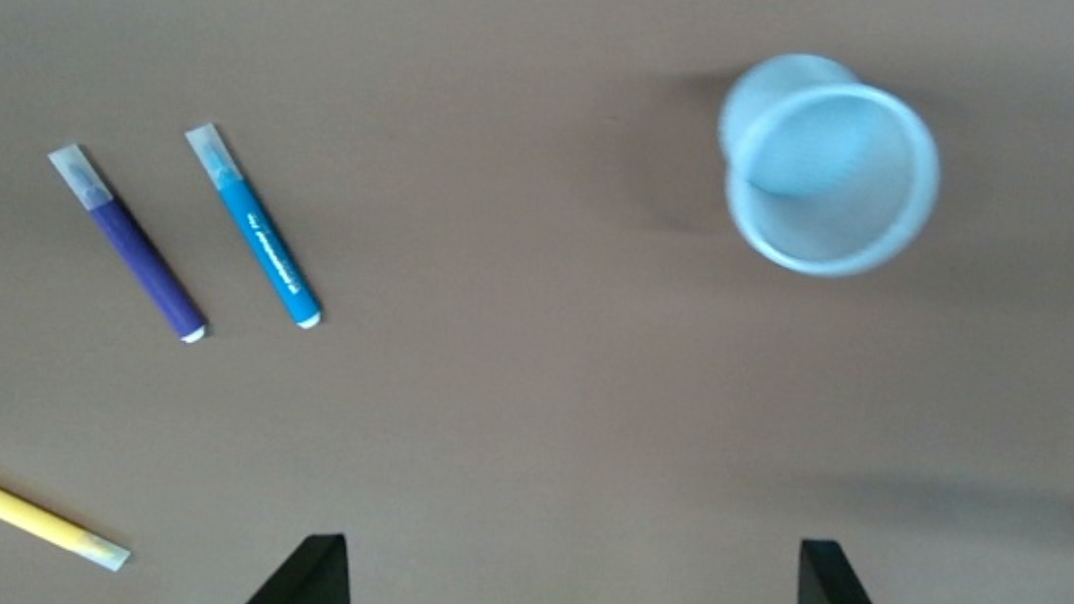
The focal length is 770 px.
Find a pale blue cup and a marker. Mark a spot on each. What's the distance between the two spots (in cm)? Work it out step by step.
Pale blue cup: at (833, 175), depth ≈ 43.9 cm
Marker: at (111, 216), depth ≈ 44.5 cm
Gap in the image plane ≈ 42.1 cm
Depth gap = 44.5 - 43.9 = 0.6 cm
Straight-line distance = sqrt(gap in the image plane^2 + depth gap^2) = sqrt(42.1^2 + 0.6^2) = 42.1 cm
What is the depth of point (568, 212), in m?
0.455
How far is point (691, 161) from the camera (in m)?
0.441
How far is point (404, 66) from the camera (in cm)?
41.7
